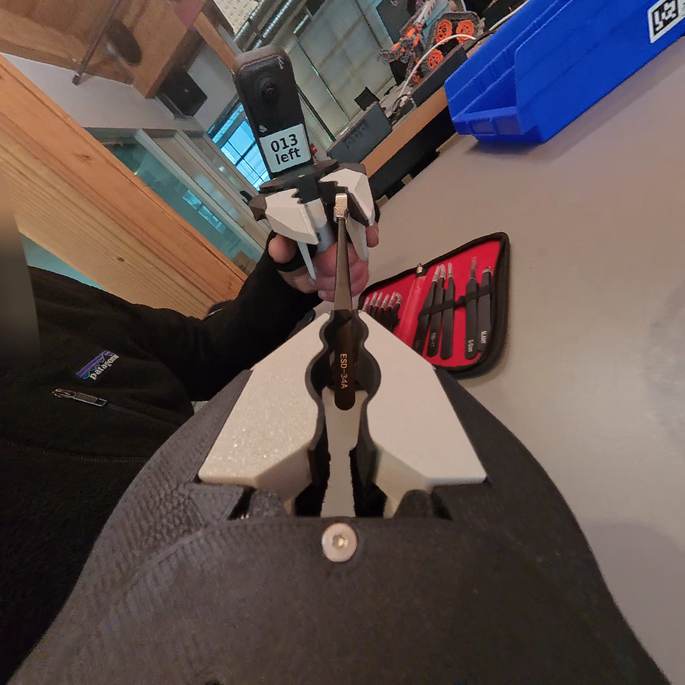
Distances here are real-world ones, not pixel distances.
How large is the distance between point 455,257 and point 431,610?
0.32 m

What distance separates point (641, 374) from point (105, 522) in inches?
13.47

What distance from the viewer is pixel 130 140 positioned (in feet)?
11.53

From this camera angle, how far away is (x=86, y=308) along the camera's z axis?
1.118ft

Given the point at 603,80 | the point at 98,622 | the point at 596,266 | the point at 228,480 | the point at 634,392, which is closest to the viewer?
the point at 98,622

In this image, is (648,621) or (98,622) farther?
(648,621)

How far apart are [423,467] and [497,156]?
492mm

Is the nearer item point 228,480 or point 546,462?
point 228,480

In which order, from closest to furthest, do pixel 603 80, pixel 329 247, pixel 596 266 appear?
pixel 596 266
pixel 329 247
pixel 603 80

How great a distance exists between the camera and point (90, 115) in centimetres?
295.6

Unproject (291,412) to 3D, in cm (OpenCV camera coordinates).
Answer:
(-1.4, 1.9, 7.9)

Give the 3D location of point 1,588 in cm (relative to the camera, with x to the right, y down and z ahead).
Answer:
(-18.6, 13.4, 15.9)

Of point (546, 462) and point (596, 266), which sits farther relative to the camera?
point (596, 266)

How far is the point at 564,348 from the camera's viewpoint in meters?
0.18

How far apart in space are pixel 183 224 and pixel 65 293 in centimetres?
41.4

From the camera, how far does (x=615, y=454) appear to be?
134 mm

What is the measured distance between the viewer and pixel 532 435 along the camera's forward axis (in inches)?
6.38

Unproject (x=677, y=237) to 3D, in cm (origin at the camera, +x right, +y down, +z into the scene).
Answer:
(20.3, -6.4, 17.6)

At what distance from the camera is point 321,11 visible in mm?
4834

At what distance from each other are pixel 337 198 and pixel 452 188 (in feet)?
1.16

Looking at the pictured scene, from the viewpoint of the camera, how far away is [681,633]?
0.315 ft

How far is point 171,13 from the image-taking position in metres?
3.63

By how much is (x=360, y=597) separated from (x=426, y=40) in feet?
3.12
